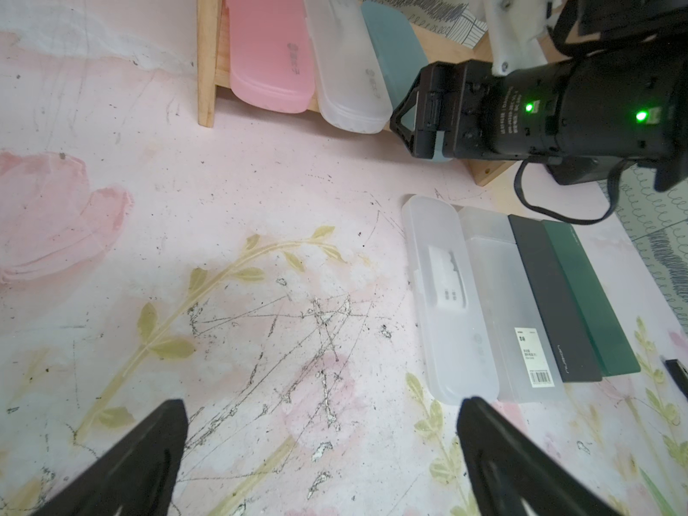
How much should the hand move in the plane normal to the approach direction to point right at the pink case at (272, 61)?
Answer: Shift 4.3 centimeters to the left and 11.2 centimeters up.
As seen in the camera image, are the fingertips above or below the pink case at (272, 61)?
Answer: In the camera image, the fingertips are below the pink case at (272, 61).
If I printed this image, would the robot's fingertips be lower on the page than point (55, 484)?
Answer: No.
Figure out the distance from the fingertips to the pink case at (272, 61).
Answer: My estimate: 26.0 centimeters.
